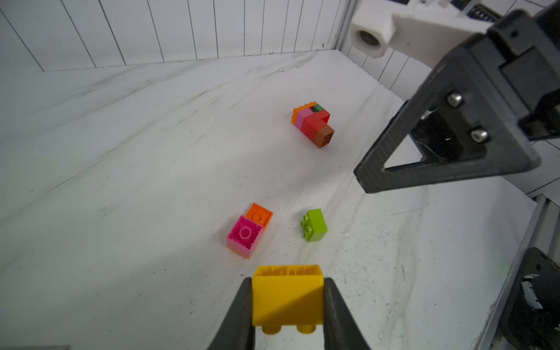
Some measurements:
estimated depth of the desk at pixel <151, 151> (metres) = 0.296
the yellow brick at pixel <287, 298> vs the pink brick at pixel <245, 234> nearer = yellow brick
the point at <445, 252> or the orange brick at pixel <259, 215> farther away = point at <445, 252>
dist the orange brick at pixel <259, 215> to the yellow brick at pixel <287, 298> (metres) = 0.184
deeper of the point at <334, 199> and the point at <442, 82> = point at <334, 199>
the point at <509, 82> depth estimate (metres) = 0.091
the point at <212, 333> camera depth (metres) = 0.193
the point at <487, 78> camera distance (metres) = 0.094
